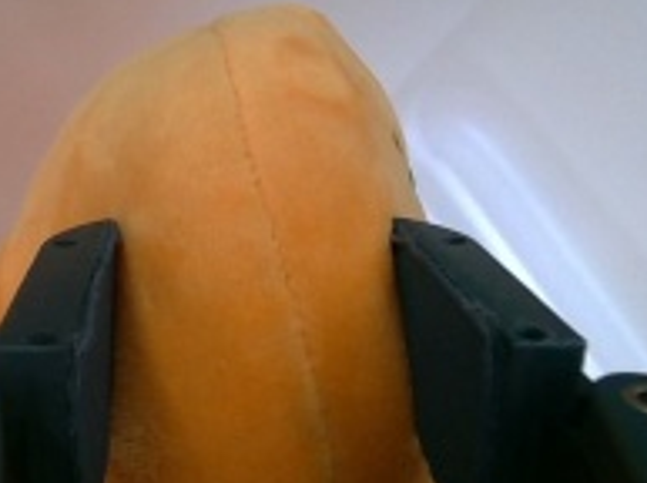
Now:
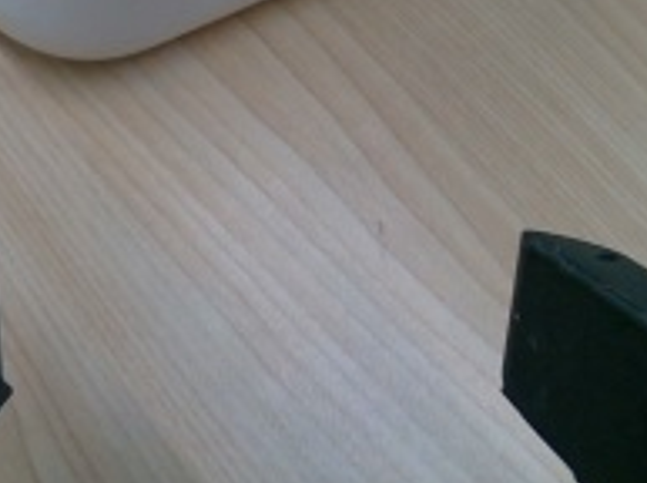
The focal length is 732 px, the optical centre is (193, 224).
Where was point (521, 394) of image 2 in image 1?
on the gripper
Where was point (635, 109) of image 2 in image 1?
out of view
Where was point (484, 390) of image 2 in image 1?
out of view
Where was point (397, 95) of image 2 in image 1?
out of view
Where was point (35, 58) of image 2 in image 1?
out of view
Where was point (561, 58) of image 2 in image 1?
out of view
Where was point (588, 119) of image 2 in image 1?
out of view
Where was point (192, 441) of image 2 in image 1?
out of view
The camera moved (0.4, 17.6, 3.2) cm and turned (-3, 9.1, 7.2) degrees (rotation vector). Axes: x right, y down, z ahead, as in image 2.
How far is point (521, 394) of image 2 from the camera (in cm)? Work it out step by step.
Match in image 1: it moves with the camera, so can't triangulate
Depth: about 9.5 cm
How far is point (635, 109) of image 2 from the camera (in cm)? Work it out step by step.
Match in image 1: out of view, so can't triangulate
Depth: about 21.8 cm
